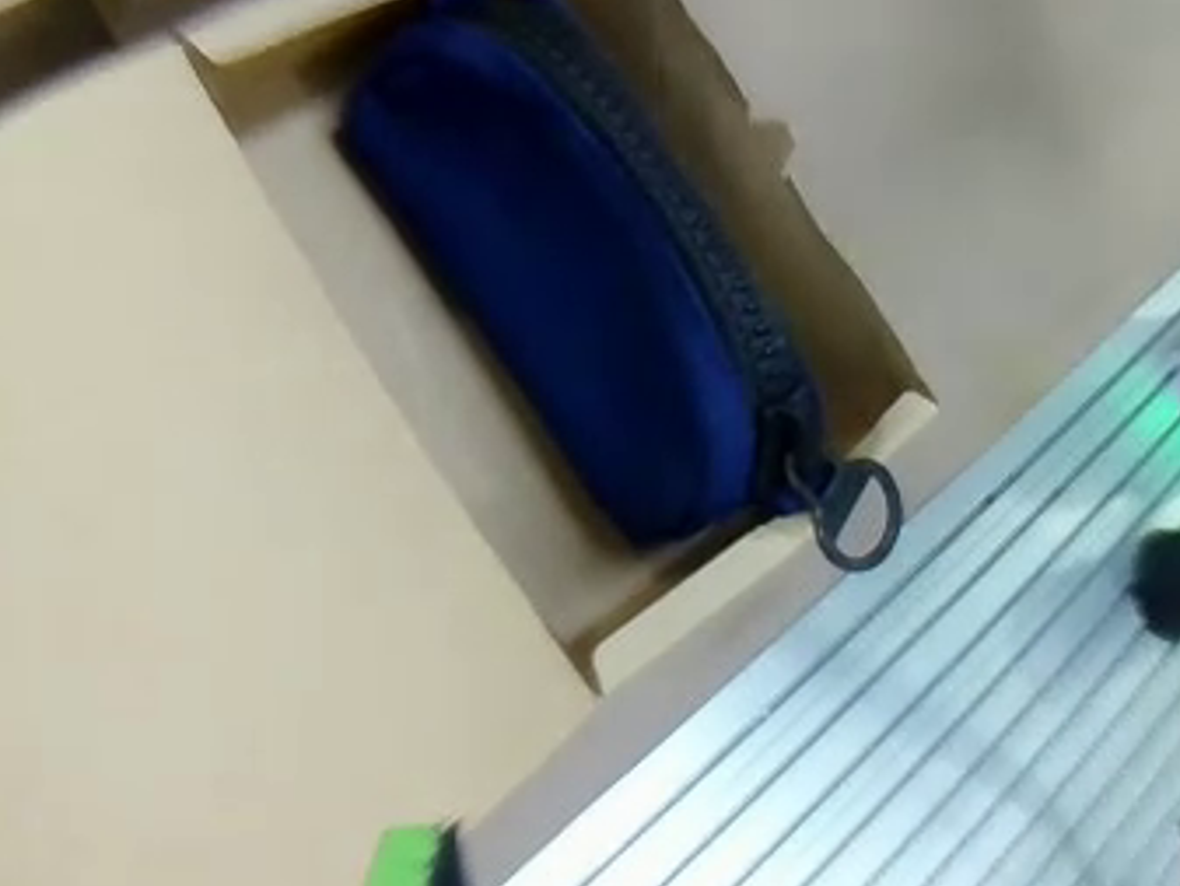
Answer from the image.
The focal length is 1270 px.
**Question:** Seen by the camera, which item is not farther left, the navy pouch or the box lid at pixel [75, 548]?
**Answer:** The navy pouch

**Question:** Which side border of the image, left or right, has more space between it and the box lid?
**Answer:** Right

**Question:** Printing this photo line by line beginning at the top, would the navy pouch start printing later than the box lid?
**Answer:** No

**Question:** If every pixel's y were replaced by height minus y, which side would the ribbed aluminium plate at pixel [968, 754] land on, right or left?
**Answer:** Right

